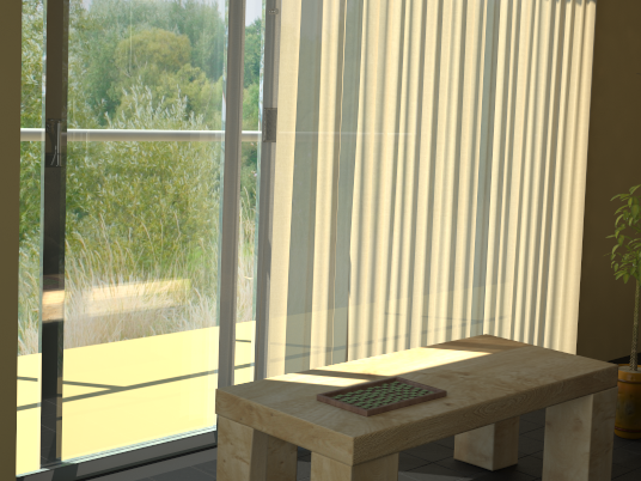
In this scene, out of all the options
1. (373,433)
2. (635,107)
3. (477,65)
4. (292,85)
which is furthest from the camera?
(635,107)

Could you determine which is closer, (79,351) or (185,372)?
(79,351)

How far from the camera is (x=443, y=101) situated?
384 centimetres

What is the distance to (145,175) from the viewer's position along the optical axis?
3.28 metres

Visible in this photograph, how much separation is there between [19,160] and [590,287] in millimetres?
2796

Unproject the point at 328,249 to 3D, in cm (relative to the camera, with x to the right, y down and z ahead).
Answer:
(3, 3, 357)

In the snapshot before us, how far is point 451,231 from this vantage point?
399 centimetres

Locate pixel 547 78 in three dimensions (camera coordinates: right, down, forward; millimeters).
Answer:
(928, -663, 4272)

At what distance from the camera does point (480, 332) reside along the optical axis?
414cm

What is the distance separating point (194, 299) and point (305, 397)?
0.85m

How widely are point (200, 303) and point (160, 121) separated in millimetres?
610

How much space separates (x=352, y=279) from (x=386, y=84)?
0.68 metres

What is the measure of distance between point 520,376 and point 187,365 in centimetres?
111

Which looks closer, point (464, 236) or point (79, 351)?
point (79, 351)

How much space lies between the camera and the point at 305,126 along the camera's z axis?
11.2 feet

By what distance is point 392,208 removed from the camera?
3740 millimetres

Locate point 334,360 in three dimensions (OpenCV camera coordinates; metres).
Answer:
(0.05, 0.41, 3.64)

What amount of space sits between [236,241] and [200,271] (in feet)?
0.53

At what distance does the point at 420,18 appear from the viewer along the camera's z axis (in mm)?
3733

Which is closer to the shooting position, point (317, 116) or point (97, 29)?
point (97, 29)

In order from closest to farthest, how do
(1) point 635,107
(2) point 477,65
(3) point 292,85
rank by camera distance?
(3) point 292,85
(2) point 477,65
(1) point 635,107

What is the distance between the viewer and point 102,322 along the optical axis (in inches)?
128

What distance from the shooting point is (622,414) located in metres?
3.72
